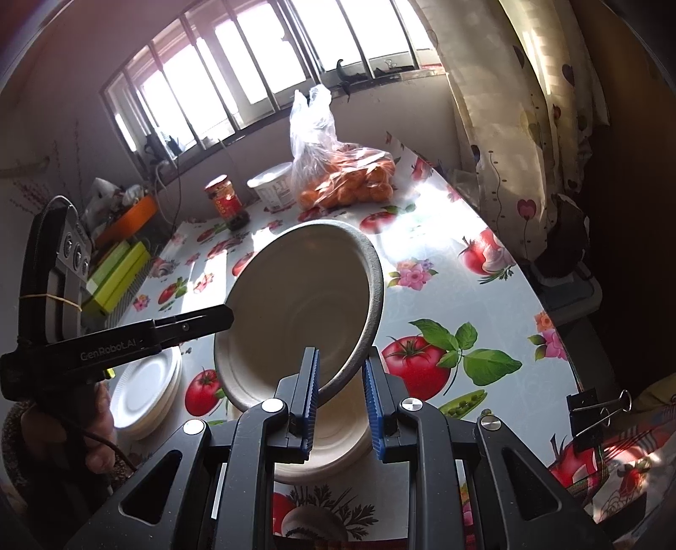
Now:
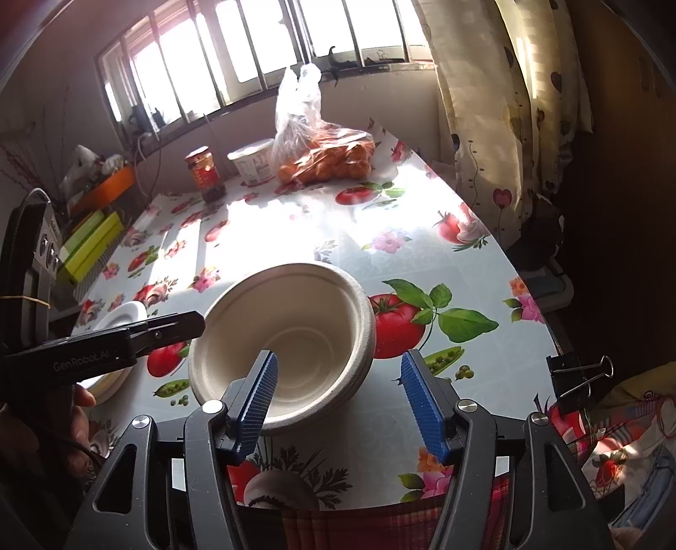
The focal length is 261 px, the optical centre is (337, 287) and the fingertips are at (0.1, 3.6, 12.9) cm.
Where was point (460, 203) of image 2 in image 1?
[485, 229]
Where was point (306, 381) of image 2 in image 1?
[334, 429]
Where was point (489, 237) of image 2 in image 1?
[514, 266]
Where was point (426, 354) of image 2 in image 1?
[449, 399]
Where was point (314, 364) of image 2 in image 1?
[340, 417]
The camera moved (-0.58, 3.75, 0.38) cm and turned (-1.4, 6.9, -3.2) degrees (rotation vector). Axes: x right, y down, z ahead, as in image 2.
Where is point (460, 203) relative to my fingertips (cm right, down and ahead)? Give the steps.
Same point in image 1: (485, 229)
Lens distortion: too large to triangulate
Depth: about 29.3 cm
Right of the camera: about 15.7 cm
Down from the camera: about -10.7 cm
Offset = (right, down, depth) - fingertips = (15.7, -10.7, 29.3) - (0.1, 3.6, 12.9) = (15.6, -14.3, 16.4) cm
Would closing now pinch that exact spot? no
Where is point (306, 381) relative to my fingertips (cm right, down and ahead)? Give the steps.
Same point in image 1: (334, 429)
Lens distortion: too large to triangulate
Depth: about 18.3 cm
Right of the camera: about -2.3 cm
Down from the camera: about 6.9 cm
Offset = (right, down, depth) - fingertips = (-2.3, 6.9, 18.3) - (0.1, 3.6, 12.9) = (-2.4, 3.3, 5.4) cm
Would closing now pinch that exact spot? no
